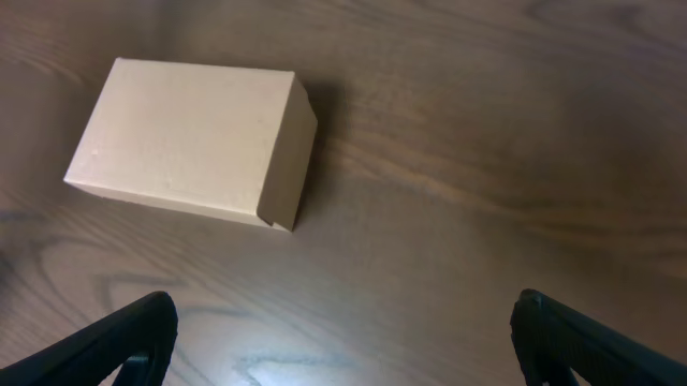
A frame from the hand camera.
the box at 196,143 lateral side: left
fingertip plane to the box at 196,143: 22.4 cm
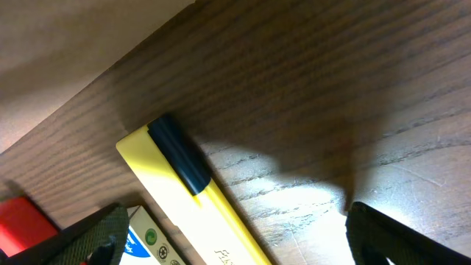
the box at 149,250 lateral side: left
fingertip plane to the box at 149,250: 0.7 cm
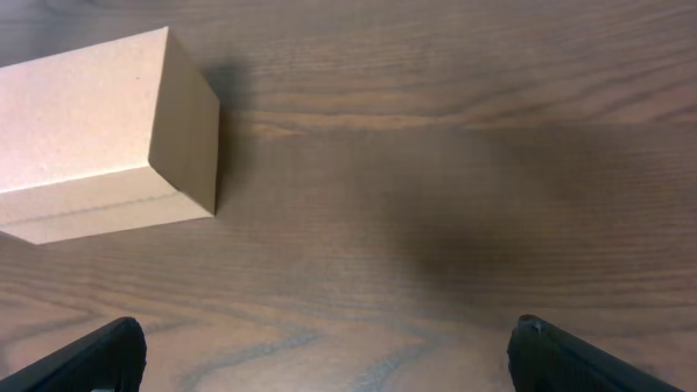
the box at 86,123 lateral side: left
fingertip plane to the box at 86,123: 20.7 cm
